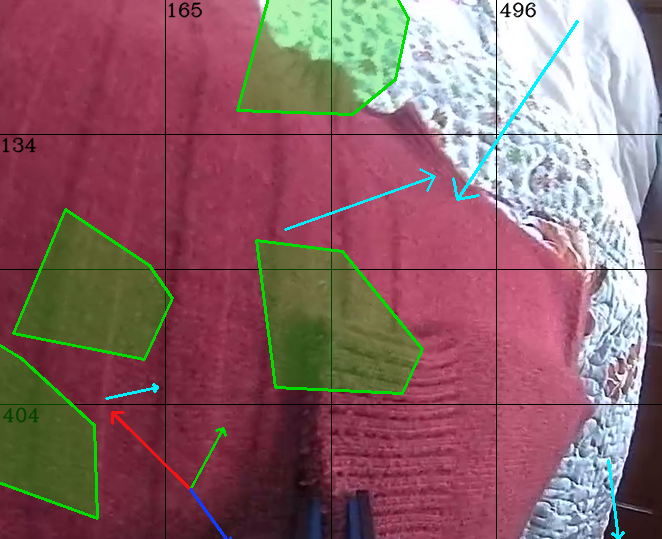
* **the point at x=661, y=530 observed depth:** 77 centimeters
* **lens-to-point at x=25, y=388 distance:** 9 centimeters
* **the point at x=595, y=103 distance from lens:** 76 centimeters
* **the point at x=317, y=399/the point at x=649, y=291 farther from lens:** the point at x=649, y=291
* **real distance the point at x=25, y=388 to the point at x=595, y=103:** 90 centimeters
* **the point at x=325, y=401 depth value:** 13 centimeters
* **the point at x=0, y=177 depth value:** 9 centimeters
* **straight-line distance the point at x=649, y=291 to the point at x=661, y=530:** 49 centimeters
